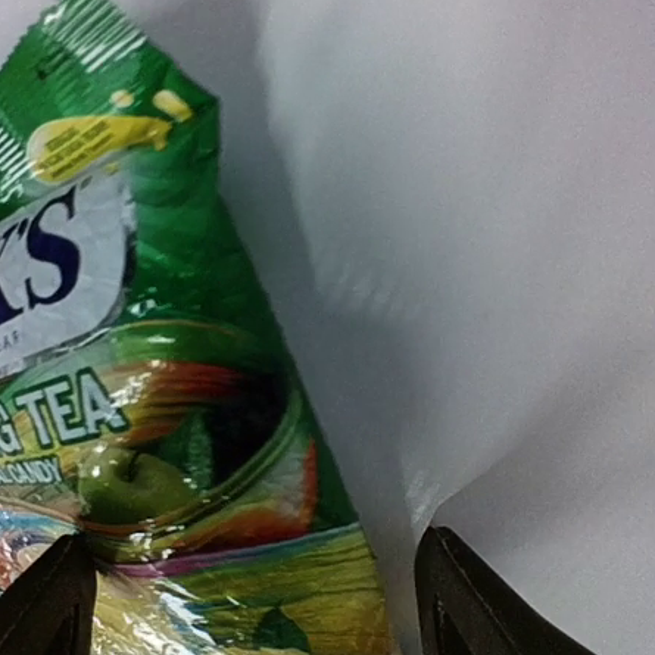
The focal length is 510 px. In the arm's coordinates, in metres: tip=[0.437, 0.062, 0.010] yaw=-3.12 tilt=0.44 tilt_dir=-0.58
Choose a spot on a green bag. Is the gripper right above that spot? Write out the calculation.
Green bag: pixel (91, 334)
Spot straight below the gripper: (254, 563)
Error right in the image ≈ -0.023 m
Error up in the image ≈ 0.050 m
Image right, in the arm's axes = (cos(yaw), sin(yaw)) = (cos(-3.12), sin(-3.12)) = (-1.000, -0.022)
Image up, in the arm's axes = (-sin(yaw), cos(yaw)) = (0.022, -1.000)
Move = error right * image right + error up * image up = -0.023 * (-1.000, -0.022) + 0.050 * (0.022, -1.000) = (0.024, -0.049) m
Goal = tip + move = (0.437, 0.062) + (0.024, -0.049) = (0.461, 0.013) m
Length of the move = sqrt(0.024^2 + (-0.049)^2) = 0.055 m
Lined up (within 0.02 m)? 0.055 >= 0.02, so no
